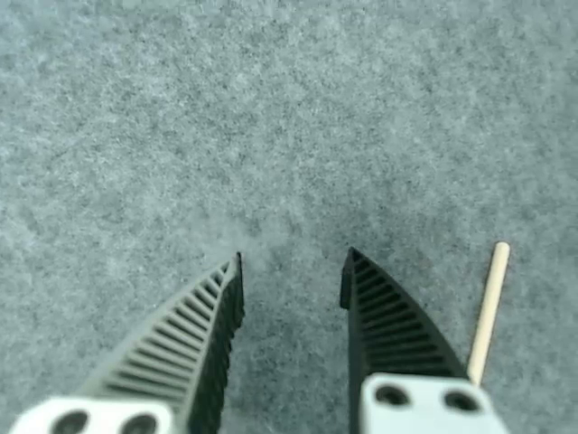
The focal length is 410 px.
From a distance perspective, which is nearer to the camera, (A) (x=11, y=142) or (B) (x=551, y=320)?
(A) (x=11, y=142)

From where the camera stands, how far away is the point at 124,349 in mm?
87

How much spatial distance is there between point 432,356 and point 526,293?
0.122m

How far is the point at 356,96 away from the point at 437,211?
2.32 inches

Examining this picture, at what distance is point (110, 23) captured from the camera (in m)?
0.146

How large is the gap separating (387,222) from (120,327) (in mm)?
108

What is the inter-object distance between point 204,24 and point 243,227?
0.255 feet

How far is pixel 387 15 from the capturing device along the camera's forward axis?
173 mm

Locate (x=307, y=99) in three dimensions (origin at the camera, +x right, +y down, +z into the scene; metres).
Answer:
(0.007, -0.047, 0.162)

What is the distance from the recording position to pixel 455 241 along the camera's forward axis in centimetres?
17.4

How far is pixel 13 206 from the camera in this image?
135 mm

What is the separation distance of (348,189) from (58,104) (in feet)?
0.358

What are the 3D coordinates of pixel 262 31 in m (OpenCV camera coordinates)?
(-0.010, -0.073, 0.160)

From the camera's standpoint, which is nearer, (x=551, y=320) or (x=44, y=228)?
(x=44, y=228)

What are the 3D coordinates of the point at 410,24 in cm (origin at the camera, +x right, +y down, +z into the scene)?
(5.2, -8.2, 17.5)

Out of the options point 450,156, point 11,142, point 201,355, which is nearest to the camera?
point 201,355

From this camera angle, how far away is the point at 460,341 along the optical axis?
171mm

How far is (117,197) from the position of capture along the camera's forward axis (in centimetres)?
14.3

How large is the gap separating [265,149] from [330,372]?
0.089 m

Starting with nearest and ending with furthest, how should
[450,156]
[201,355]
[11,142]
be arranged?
1. [201,355]
2. [11,142]
3. [450,156]

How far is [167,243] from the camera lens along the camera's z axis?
146 mm

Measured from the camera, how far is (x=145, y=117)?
0.484ft
